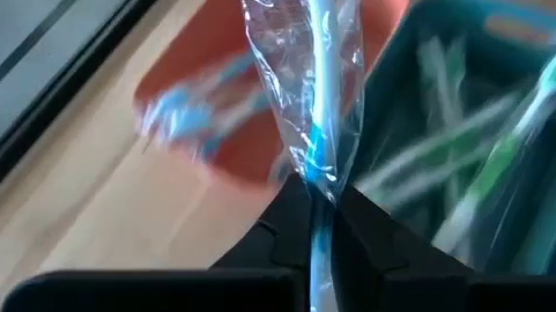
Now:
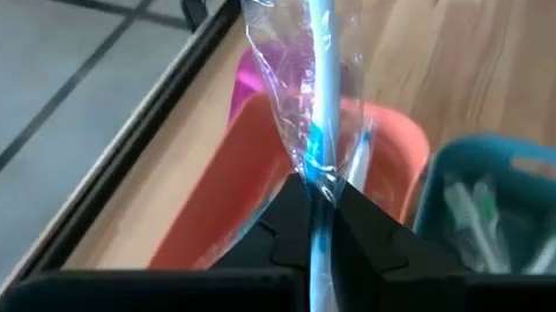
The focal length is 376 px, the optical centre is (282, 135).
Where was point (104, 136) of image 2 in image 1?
hidden
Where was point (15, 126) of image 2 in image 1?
[41, 9]
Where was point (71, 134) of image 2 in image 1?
[94, 22]
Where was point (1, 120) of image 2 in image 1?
[28, 2]
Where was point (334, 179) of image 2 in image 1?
on the gripper
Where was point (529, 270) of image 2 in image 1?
[479, 119]
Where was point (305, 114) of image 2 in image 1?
moved
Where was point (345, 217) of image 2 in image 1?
on the gripper
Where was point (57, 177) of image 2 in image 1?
hidden
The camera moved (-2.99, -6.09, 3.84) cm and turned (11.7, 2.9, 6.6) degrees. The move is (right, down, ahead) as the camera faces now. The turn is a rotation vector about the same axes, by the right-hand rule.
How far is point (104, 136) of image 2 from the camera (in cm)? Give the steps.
In image 1: hidden, so can't triangulate
Depth by eye ~ 170.7 cm
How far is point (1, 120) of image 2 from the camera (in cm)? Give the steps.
In image 1: (28, 2)
Lens distortion: small
With the camera's turn undone = (28, 2) rotated by (-11.7, -2.9, -6.6) degrees = (2, 111)
Shift in y = 111 - 120 = -9 px, too small to triangulate
Depth by eye ~ 189.9 cm
